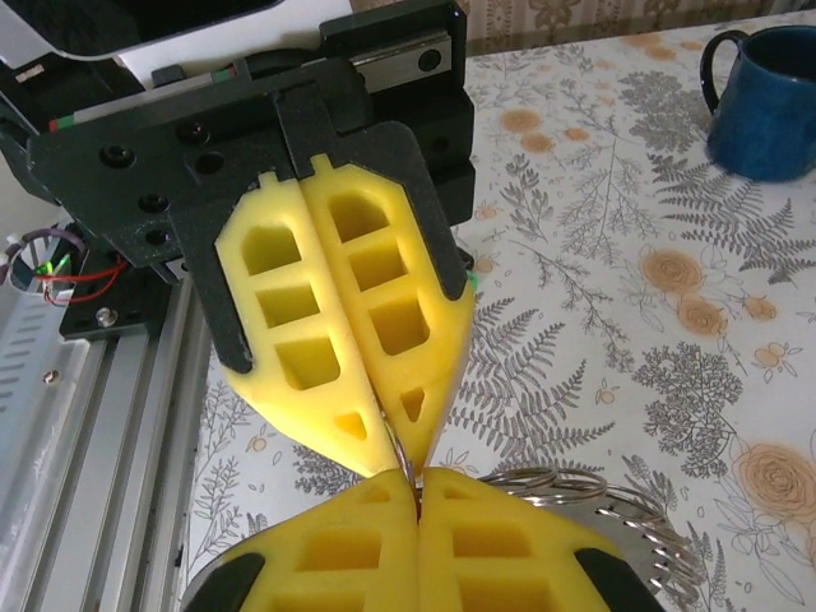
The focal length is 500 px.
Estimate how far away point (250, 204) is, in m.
0.10
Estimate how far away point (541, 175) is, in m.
0.42
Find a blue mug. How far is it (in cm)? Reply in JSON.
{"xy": [763, 124], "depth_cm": 36.0}
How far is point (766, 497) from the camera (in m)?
0.25
